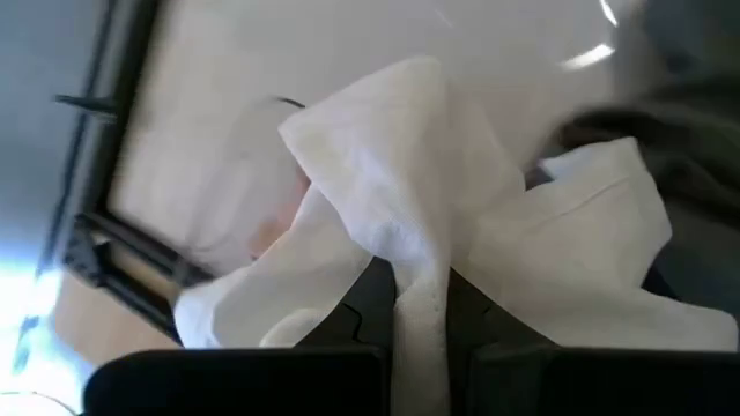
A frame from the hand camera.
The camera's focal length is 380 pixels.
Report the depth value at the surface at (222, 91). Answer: 0.370 m.
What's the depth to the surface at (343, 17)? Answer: 0.324 m.
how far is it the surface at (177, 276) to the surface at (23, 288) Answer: 0.276 m.
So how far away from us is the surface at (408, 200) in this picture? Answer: 0.106 m.
